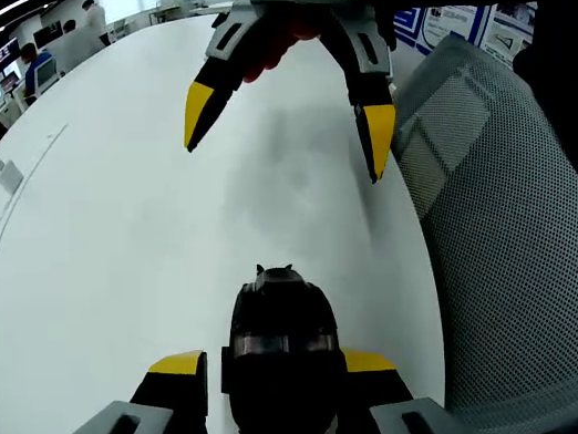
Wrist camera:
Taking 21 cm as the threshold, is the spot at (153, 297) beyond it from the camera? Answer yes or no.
No
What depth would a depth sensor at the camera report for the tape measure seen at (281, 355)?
7.0 cm
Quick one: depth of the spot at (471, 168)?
19.4 cm
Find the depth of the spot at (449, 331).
17.0 cm
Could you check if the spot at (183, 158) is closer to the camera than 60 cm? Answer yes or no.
Yes
